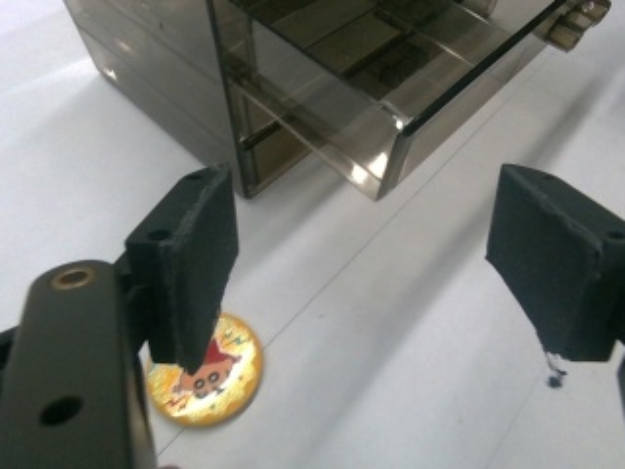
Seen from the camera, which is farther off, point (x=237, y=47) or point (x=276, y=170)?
point (x=276, y=170)
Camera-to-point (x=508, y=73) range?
15.0 centimetres
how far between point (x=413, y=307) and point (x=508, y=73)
10.1 centimetres
